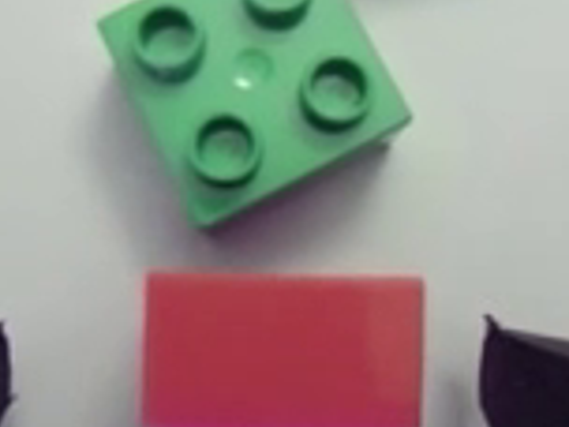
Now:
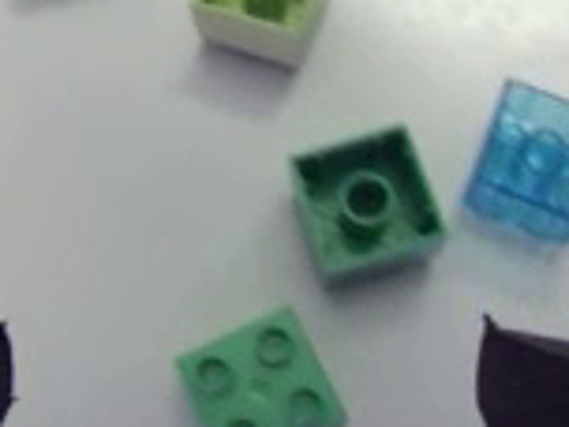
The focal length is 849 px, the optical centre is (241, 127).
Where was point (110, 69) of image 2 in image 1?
out of view
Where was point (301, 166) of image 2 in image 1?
out of view
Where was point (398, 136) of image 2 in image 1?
out of view
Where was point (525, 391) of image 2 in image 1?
on the gripper
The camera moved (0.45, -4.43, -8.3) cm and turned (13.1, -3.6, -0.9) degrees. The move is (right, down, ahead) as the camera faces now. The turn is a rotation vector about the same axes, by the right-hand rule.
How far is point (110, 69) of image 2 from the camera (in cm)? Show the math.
Match in image 1: out of view, so can't triangulate
Depth ≈ 25.1 cm
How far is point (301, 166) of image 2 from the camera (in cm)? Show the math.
Match in image 1: out of view, so can't triangulate
Depth ≈ 21.5 cm
